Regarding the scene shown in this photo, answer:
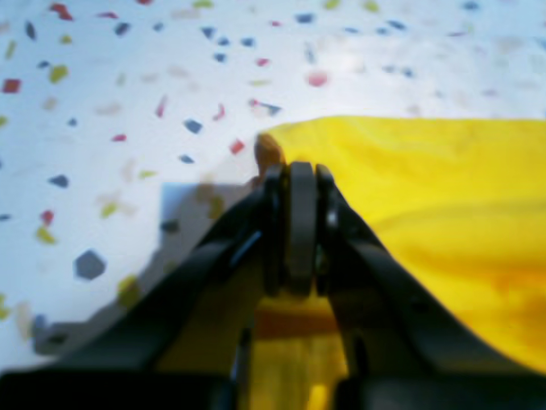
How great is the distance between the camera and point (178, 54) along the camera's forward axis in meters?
0.19

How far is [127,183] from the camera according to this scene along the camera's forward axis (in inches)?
6.43

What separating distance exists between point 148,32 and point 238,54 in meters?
0.06

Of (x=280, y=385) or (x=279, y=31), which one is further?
(x=279, y=31)

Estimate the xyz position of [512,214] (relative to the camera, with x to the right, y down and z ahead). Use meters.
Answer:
(0.113, 0.005, 0.136)

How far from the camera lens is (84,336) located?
5.55 inches

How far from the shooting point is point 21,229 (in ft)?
0.52

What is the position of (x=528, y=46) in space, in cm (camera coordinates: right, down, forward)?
(15.9, -9.9, 18.0)

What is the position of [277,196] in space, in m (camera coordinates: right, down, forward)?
(0.002, -0.003, 0.101)

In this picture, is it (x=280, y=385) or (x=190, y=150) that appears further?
(x=190, y=150)

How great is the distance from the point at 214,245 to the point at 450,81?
6.85 inches

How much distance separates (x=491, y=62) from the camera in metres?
0.18

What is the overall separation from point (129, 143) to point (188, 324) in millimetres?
138

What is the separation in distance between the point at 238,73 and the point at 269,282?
0.429 feet

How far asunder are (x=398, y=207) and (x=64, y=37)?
0.707ft

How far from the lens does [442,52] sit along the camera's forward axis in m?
0.18

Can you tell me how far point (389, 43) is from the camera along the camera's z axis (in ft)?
0.61

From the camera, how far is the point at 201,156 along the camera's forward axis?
16.7 centimetres

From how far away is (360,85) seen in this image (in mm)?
177

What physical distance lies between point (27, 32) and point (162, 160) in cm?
12.4
